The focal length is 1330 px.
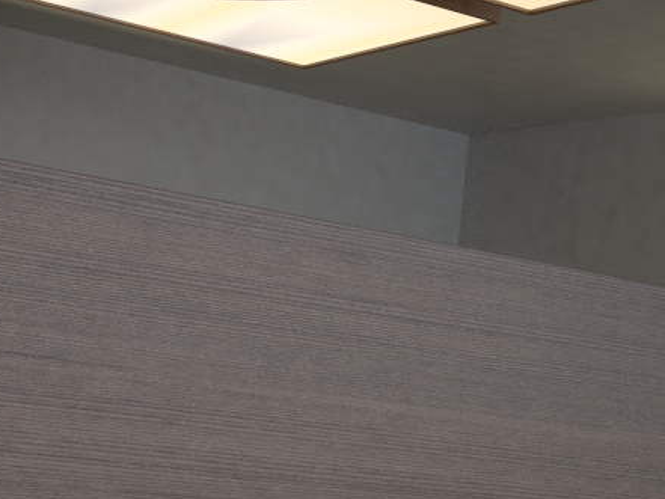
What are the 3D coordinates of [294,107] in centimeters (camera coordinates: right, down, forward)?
(-24, -91, 859)

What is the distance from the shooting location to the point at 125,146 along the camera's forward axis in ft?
26.2

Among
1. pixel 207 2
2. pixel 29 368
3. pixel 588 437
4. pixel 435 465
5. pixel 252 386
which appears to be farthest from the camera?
pixel 207 2

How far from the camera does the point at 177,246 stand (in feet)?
3.99

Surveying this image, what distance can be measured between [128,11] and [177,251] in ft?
10.7

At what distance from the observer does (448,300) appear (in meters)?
1.37

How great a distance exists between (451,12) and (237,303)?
2.76m

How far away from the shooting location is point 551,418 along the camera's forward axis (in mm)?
1435

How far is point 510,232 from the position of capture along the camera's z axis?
8.78 metres

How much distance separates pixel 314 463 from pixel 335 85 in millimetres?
6941

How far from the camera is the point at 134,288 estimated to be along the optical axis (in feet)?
3.92

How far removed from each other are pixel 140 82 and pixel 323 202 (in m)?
1.47

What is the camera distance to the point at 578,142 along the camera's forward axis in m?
8.32

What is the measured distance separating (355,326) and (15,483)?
1.16 feet

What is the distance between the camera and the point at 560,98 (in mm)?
7729

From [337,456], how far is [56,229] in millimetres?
350

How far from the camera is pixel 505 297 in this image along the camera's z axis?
1407 millimetres

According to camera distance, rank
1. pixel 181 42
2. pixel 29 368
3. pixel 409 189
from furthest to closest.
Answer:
pixel 409 189 → pixel 181 42 → pixel 29 368

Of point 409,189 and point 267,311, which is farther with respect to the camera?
point 409,189

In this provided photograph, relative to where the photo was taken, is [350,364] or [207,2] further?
[207,2]

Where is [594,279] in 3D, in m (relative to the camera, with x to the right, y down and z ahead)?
(0.28, 0.03, 1.47)

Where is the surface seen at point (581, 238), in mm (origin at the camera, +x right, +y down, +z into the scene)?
(1484, -75, 8186)

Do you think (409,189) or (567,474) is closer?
(567,474)
